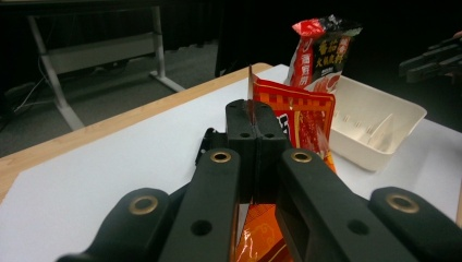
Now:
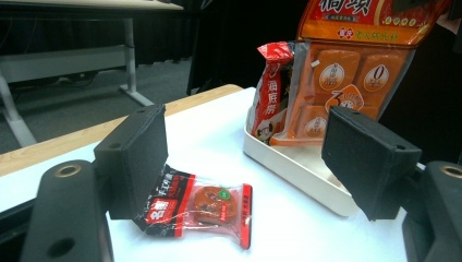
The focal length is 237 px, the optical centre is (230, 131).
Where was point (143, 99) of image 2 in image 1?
[172, 84]
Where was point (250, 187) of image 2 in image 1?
hidden
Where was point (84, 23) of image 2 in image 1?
[114, 14]
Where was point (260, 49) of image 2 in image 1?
[295, 27]
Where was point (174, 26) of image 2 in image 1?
[197, 10]
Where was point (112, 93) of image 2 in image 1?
[143, 79]
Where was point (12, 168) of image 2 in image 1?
[97, 136]
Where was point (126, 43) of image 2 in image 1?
[155, 30]
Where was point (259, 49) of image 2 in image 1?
[294, 27]
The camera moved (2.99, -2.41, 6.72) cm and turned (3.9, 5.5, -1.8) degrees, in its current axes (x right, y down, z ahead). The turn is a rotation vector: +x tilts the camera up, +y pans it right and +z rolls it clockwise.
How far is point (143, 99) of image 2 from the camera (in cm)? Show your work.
Match in image 1: (172, 84)
Lens distortion: small
Without the rotation = (172, 84) rotated by (-3.9, -5.5, 1.8) degrees = (149, 97)
Parallax in x = 149 − 143 = 6 px, too small to triangulate
Depth ≈ 183.3 cm
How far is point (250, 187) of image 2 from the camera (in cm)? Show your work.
Match in image 1: hidden, so can't triangulate
Depth ≈ 36.6 cm
